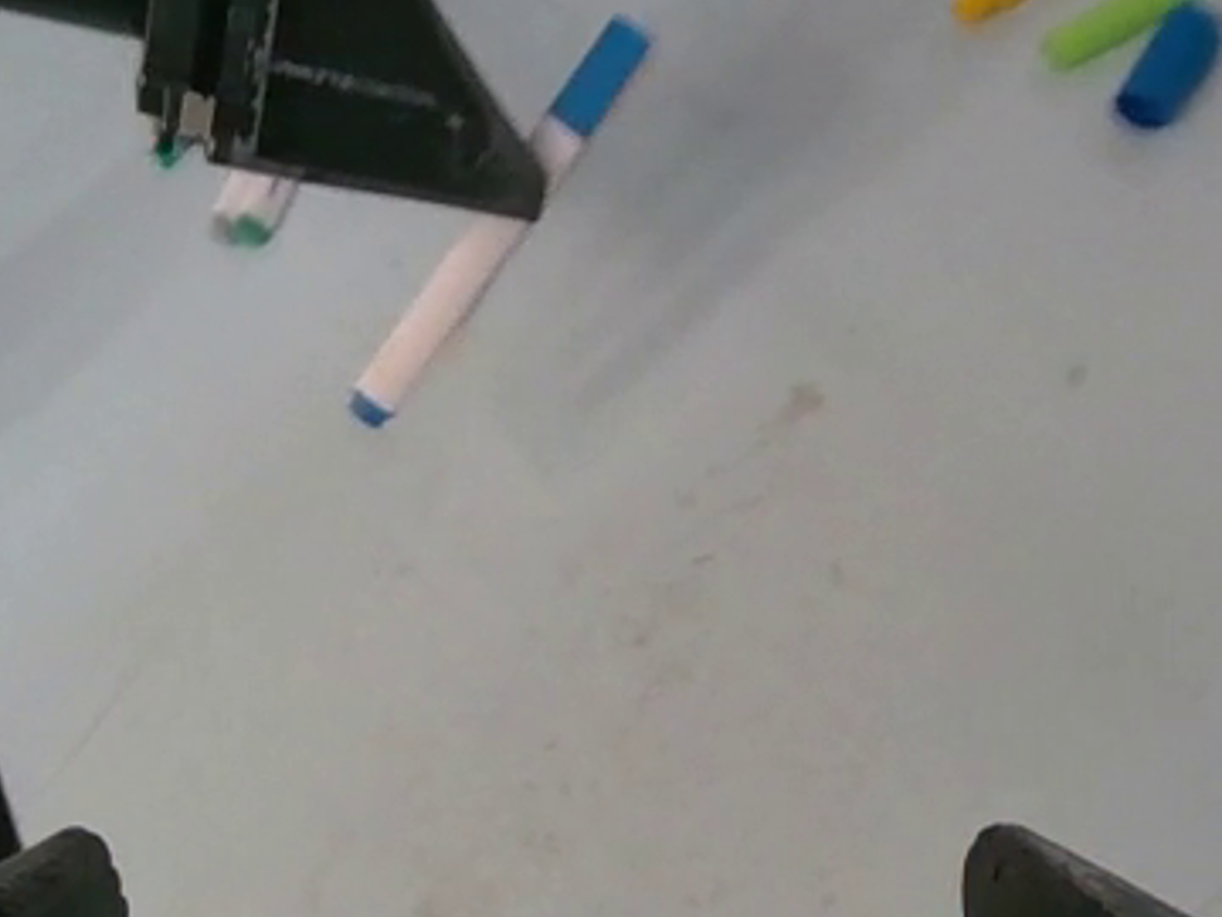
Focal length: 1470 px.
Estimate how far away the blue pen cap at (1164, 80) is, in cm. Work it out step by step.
Physical span: about 3.6 cm
Edges: (1136, 128), (1206, 12)
Span in the image = sqrt((1206 - 1136)^2 + (128 - 12)^2) = 135 px
Depth = focal length * physical span / span in the image = 1470 * 3.6 / 135 = 39.2 cm
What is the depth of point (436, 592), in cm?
42.6
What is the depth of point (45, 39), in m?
0.673
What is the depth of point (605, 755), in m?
0.377
